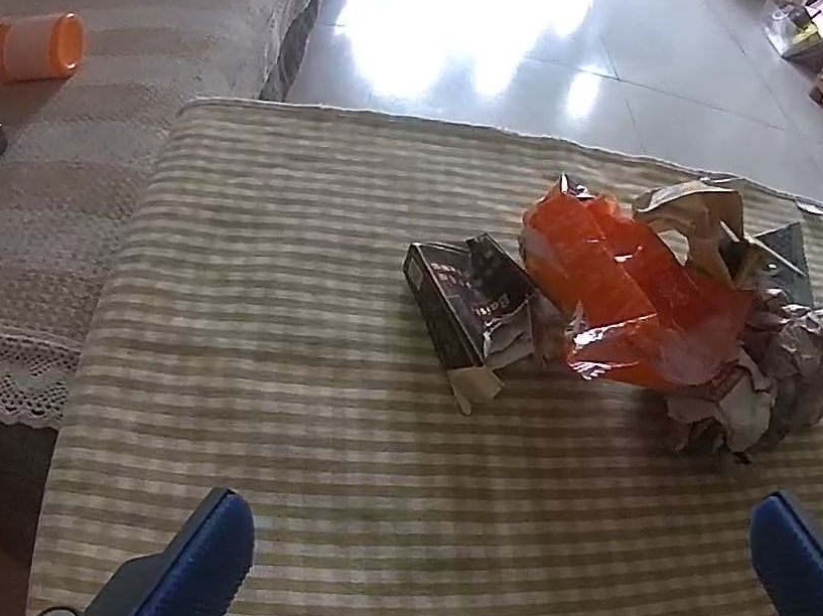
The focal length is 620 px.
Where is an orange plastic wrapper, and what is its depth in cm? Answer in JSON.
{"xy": [651, 322], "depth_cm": 23.2}
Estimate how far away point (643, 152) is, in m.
1.287
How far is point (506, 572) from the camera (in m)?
0.234
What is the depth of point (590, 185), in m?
0.400
